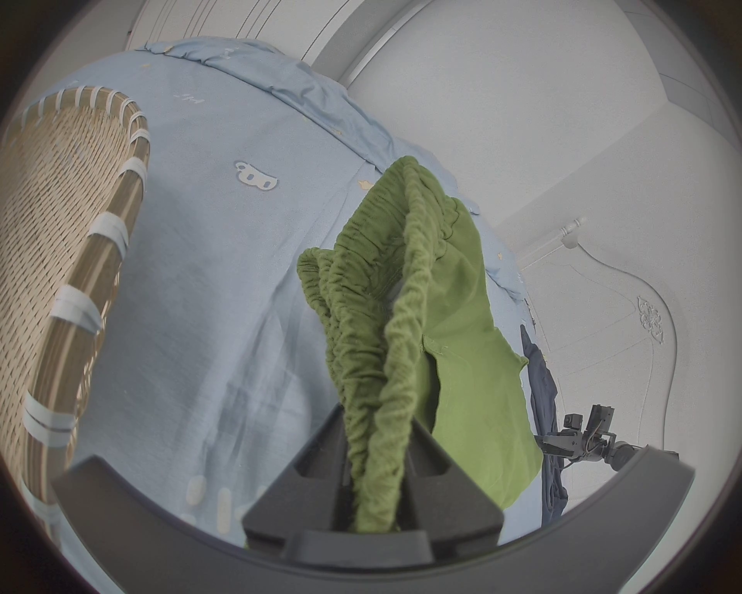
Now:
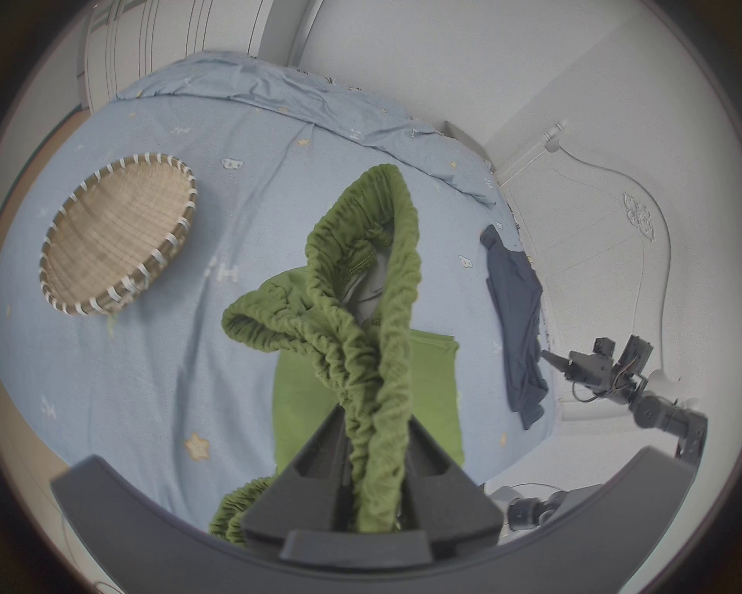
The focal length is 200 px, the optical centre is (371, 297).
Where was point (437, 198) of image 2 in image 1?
[490, 297]
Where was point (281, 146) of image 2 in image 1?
[339, 180]
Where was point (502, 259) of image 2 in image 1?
[537, 366]
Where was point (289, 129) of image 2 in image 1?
[346, 160]
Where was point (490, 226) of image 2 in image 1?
[522, 327]
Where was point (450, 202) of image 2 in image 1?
[497, 301]
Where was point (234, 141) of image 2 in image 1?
[266, 143]
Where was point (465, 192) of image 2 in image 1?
[504, 286]
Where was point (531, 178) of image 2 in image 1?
[546, 272]
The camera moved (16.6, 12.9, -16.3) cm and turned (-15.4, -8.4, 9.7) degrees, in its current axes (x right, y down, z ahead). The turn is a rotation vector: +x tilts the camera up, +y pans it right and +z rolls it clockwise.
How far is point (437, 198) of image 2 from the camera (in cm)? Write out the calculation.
In image 1: (490, 297)
Lens distortion: too large to triangulate
Estimated depth ≈ 58.0 cm
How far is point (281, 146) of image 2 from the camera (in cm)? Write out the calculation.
In image 1: (339, 180)
Lens distortion: too large to triangulate
Estimated depth ≈ 37.9 cm
